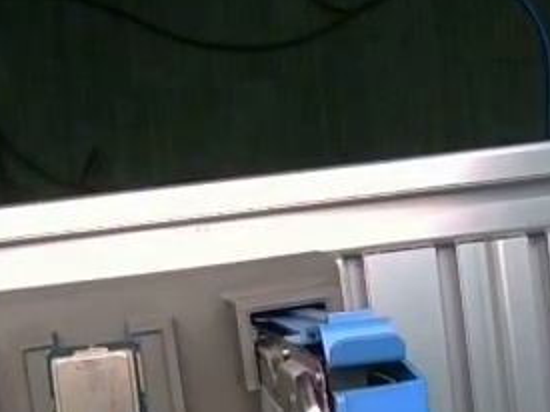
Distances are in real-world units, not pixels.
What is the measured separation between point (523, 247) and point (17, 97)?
0.929 m

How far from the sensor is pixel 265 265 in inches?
12.85

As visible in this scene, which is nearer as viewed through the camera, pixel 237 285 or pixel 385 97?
pixel 237 285

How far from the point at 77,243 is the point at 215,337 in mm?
70

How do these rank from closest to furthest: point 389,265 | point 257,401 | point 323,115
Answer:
point 257,401
point 389,265
point 323,115

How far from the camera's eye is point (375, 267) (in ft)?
1.105

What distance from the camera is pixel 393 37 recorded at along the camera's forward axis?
46.78 inches

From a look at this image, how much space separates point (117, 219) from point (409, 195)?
12.3cm

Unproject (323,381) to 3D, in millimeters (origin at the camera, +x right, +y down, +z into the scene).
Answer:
(11, 40, 179)

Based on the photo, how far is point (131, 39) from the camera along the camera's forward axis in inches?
45.17

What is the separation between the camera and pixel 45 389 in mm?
301

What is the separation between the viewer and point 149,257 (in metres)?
0.327

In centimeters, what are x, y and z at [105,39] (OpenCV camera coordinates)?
(-24.4, -23.7, 114.4)

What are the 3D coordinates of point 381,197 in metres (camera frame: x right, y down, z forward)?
(0.044, -0.003, 0.342)

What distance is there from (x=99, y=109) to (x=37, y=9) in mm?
168

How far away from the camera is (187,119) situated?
3.760 ft

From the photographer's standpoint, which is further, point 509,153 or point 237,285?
point 509,153

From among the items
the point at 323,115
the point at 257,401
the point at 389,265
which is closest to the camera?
the point at 257,401

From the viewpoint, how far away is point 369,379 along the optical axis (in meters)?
0.178

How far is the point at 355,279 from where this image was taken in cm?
33.8

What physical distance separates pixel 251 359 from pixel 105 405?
64mm

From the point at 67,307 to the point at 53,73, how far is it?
0.882 metres
